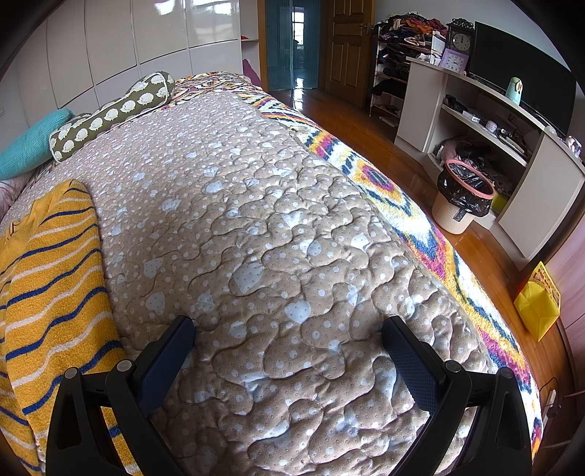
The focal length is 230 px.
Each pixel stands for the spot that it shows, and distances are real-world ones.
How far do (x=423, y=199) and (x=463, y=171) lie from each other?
0.936ft

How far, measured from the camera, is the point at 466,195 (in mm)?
655

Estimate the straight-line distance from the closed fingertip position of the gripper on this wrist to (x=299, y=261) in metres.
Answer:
0.03

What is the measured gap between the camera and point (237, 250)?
13.6cm

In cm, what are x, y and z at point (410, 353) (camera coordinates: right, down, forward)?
(4.9, 4.1, 7.4)

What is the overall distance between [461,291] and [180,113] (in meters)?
0.51

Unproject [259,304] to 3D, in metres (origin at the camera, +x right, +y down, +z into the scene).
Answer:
(-0.015, 0.028, 0.114)

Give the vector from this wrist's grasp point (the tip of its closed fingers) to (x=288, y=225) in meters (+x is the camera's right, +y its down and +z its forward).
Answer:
(-0.001, -0.054, 0.019)

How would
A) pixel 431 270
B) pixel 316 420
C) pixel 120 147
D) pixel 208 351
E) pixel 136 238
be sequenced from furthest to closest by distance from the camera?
pixel 120 147, pixel 136 238, pixel 431 270, pixel 208 351, pixel 316 420

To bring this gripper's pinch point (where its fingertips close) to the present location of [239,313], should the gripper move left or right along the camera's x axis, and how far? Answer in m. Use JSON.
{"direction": "left", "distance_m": 0.026}

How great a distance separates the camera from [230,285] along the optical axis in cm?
12.1

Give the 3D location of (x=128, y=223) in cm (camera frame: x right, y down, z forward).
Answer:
(-13.9, -2.4, 15.8)

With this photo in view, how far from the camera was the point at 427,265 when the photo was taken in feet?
0.42

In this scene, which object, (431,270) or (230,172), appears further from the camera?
(230,172)

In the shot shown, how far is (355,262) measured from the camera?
0.420ft

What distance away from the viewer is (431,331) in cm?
9.8

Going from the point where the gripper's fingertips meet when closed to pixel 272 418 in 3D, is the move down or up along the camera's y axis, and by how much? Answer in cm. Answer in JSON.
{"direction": "down", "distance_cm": 3.7}

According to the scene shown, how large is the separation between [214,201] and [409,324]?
0.16m

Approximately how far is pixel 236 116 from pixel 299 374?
0.35m

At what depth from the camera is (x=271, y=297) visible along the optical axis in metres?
0.12

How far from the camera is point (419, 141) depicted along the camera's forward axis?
116.0 cm

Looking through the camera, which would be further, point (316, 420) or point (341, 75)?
point (341, 75)

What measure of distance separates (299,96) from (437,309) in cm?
278.1

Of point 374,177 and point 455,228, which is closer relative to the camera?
point 374,177

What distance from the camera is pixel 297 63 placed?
2237 millimetres

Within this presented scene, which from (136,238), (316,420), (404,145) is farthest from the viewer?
(404,145)

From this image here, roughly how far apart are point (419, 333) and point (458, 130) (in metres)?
1.69
